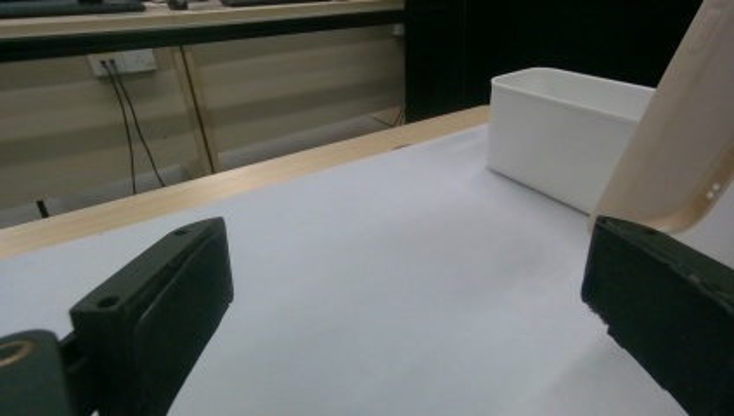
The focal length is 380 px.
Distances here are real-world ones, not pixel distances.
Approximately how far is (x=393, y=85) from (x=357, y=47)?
0.925ft

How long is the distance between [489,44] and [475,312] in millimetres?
1257

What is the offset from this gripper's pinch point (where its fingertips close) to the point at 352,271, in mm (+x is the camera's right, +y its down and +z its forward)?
(-21, 39, 166)

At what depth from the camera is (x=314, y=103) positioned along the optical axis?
1613 mm

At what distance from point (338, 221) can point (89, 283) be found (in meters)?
0.191

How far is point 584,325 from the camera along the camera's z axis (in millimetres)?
237

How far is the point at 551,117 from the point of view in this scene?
32.3cm

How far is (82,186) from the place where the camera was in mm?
1234

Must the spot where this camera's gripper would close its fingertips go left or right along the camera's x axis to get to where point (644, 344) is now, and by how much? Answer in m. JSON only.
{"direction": "right", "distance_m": 0.048}

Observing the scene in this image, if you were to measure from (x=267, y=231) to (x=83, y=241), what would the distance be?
150mm

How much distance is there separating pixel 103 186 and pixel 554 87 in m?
1.470

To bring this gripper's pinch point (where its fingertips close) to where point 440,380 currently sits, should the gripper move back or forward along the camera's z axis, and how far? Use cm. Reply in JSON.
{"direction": "forward", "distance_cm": 9.3}

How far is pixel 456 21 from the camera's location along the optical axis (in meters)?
1.300

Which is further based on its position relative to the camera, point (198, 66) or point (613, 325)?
point (198, 66)

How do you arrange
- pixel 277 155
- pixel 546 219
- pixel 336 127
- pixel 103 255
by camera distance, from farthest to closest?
pixel 336 127, pixel 277 155, pixel 546 219, pixel 103 255

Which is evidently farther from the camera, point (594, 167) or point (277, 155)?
point (277, 155)

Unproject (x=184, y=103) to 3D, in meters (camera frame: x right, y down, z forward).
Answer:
(-0.640, -0.368, 1.306)

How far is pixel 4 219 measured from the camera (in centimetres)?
141.6

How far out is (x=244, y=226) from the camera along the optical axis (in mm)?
327

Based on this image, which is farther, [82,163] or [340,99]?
[340,99]

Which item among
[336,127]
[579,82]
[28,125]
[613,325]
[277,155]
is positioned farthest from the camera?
[336,127]

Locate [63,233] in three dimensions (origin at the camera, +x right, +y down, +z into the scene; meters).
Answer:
(-0.292, 0.024, 0.357)

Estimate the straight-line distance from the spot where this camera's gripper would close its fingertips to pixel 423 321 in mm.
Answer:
145

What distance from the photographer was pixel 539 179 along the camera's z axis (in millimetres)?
357

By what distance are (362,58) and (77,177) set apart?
116.5cm

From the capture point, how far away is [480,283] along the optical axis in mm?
269

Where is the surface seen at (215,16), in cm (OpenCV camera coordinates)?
(-49.7, -62.7, 121.9)
